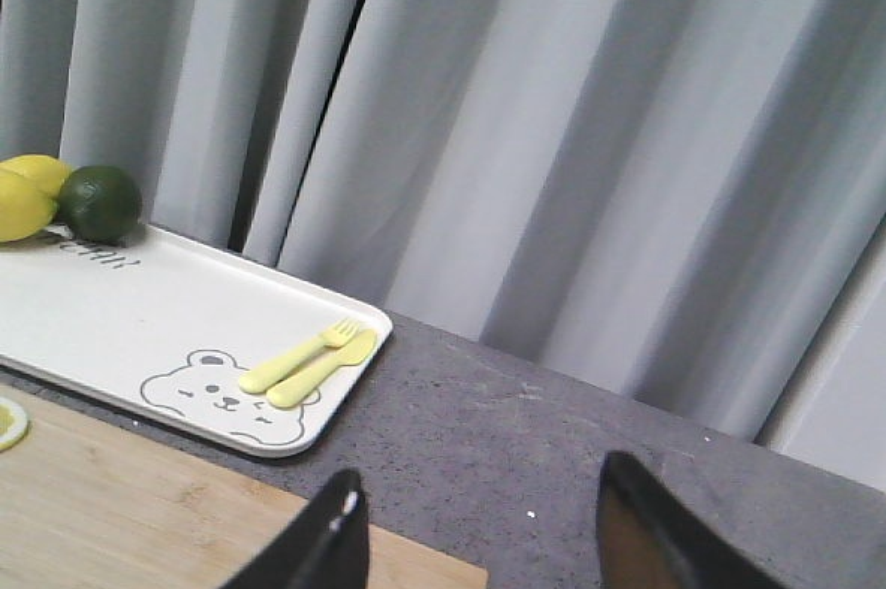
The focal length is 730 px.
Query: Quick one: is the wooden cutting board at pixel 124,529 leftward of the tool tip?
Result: Yes
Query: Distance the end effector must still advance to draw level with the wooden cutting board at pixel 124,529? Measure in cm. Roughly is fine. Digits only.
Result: 21
